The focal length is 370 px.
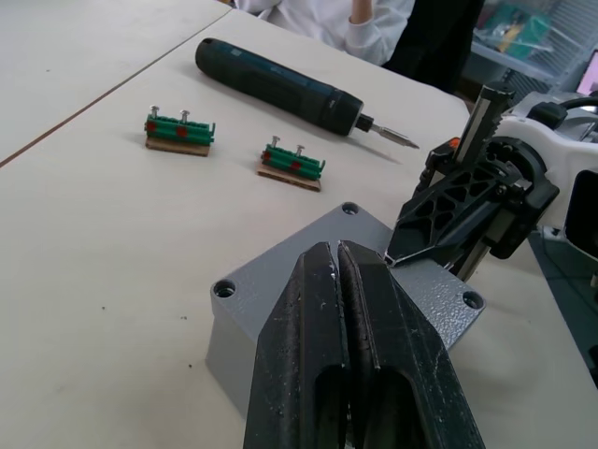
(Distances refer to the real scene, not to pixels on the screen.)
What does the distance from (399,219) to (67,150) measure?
214 millimetres

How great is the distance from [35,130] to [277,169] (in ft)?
0.542

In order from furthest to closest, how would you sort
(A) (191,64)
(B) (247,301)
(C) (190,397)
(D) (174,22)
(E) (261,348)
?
(D) (174,22)
(A) (191,64)
(C) (190,397)
(B) (247,301)
(E) (261,348)

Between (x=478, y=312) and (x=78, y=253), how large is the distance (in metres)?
0.186

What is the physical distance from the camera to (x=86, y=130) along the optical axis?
0.256 metres

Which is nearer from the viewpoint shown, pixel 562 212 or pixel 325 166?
pixel 562 212

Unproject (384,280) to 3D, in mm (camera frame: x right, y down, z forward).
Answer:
(17, 12, 74)

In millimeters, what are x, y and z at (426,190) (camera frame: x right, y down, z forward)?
(57, -14, 165)

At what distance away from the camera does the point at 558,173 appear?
190 mm

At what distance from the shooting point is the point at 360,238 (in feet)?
0.475

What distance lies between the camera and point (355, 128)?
393 mm

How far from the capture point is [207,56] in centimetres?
34.4

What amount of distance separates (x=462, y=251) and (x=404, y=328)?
11.8cm

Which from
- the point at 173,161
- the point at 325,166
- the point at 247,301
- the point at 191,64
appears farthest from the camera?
the point at 191,64

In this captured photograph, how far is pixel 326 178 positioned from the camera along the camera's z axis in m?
0.307

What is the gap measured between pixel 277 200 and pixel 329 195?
47 millimetres

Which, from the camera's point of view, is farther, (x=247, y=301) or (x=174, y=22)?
(x=174, y=22)

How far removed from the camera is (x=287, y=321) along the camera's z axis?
2.67 inches

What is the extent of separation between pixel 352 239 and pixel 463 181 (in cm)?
7.2

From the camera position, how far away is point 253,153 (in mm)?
297

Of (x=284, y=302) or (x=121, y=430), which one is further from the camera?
(x=121, y=430)

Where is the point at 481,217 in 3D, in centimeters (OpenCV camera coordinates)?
(8.2, -0.2, 16.4)

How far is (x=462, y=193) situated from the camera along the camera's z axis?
16.8 centimetres
